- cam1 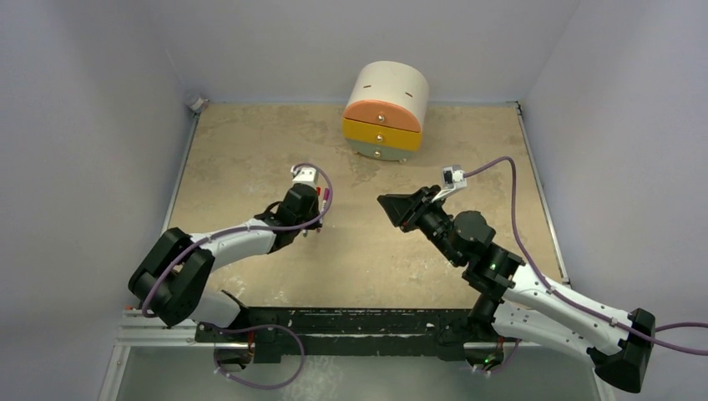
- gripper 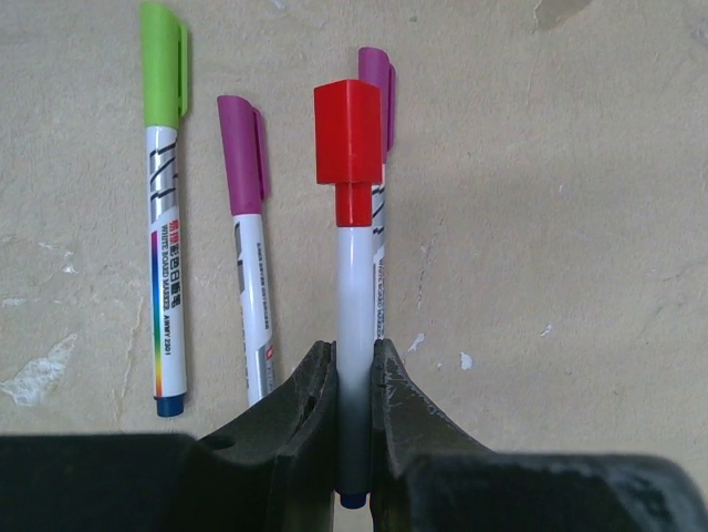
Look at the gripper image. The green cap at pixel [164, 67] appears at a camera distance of 16.2 centimetres.
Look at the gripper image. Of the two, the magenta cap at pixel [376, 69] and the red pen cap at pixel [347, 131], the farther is the magenta cap.
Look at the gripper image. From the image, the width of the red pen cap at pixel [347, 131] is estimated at 1.5 centimetres.
